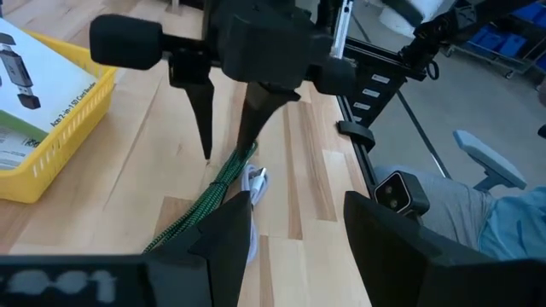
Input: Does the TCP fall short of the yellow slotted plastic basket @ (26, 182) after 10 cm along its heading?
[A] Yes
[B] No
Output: B
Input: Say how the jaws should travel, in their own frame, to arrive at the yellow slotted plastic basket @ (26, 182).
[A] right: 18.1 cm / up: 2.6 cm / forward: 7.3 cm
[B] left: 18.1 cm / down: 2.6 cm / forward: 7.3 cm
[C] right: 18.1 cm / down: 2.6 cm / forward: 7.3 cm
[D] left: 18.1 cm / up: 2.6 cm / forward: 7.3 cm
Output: B
